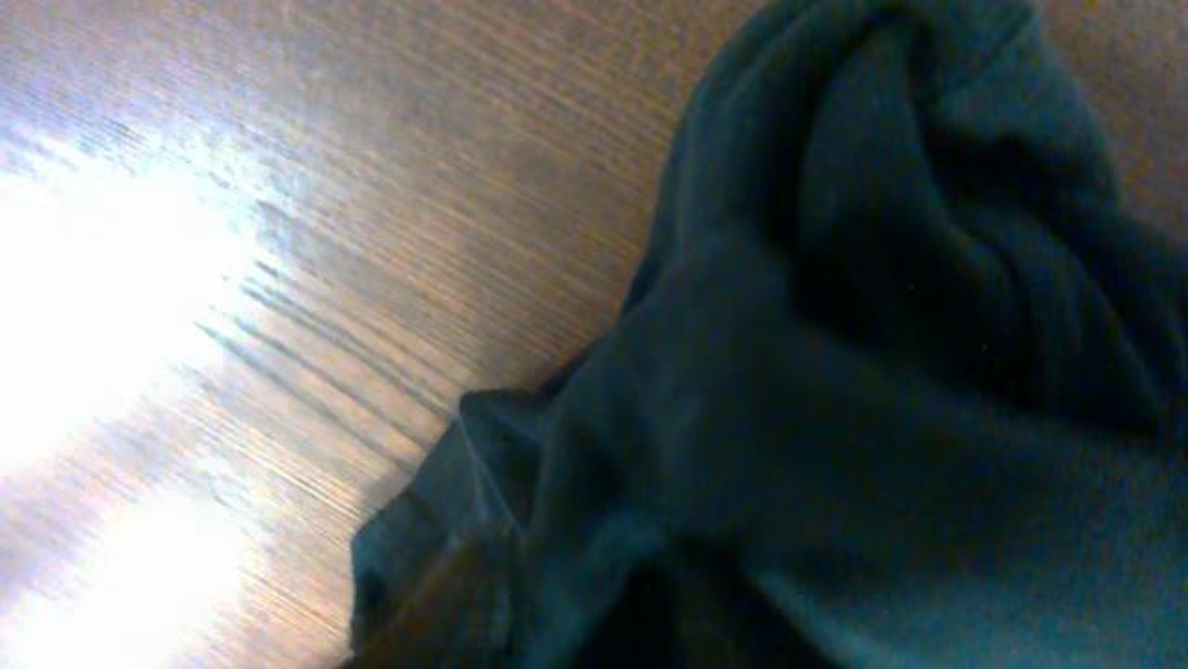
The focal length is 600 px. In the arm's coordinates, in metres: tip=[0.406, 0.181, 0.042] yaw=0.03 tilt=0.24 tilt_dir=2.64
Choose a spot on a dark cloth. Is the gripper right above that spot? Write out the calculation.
Dark cloth: pixel (930, 214)
Spot straight below the gripper: (632, 419)
Gap right in the image ≈ 0.050 m
Gap up in the image ≈ 0.051 m
Image right, in the arm's axes = (cos(yaw), sin(yaw)) = (cos(0.03), sin(0.03)) = (1.000, 0.030)
Image up, in the arm's axes = (-sin(yaw), cos(yaw)) = (-0.030, 1.000)
Move = gap right × image right + gap up × image up = 0.050 × (1.000, 0.030) + 0.051 × (-0.030, 1.000) = (0.048, 0.052) m
New position = tip + move = (0.406, 0.181) + (0.048, 0.052) = (0.454, 0.233) m
Length of the move = √(0.048² + 0.052²) = 0.071 m
Lined up (within 0.02 m)? 0.071 ≥ 0.02, so no
